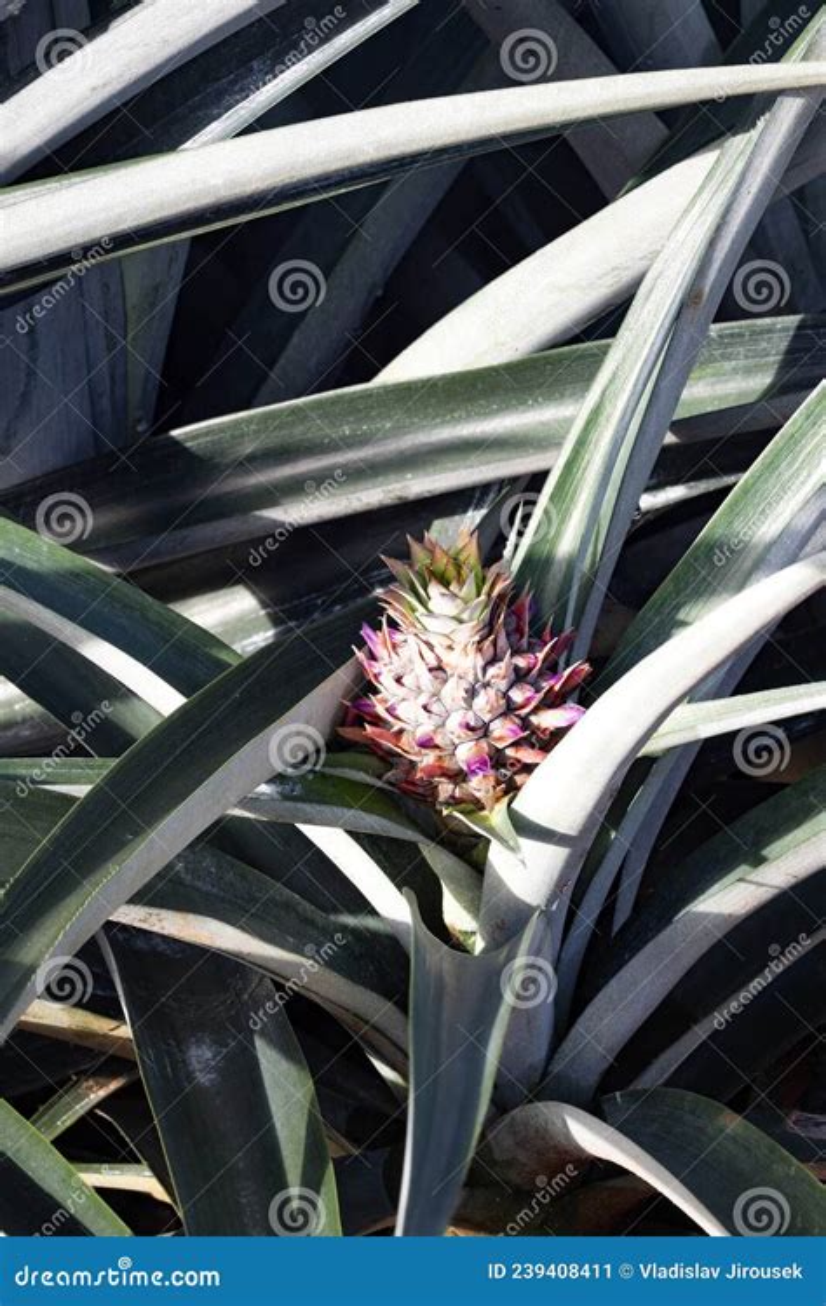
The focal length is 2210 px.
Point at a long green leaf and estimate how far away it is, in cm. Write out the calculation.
Location: (452, 1064)
Opposite edges: (420, 1231), (473, 956)
Apparent size = √((473 - 420)² + (1231 - 956)²) = 280 px
Physical size ≈ 12.0 cm
Distance from the camera = focal length × physical size / apparent size = 2210 × 12.0 / 280 = 94.7 cm
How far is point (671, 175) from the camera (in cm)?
122.9
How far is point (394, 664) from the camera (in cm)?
102.0
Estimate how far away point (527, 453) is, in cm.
122.6
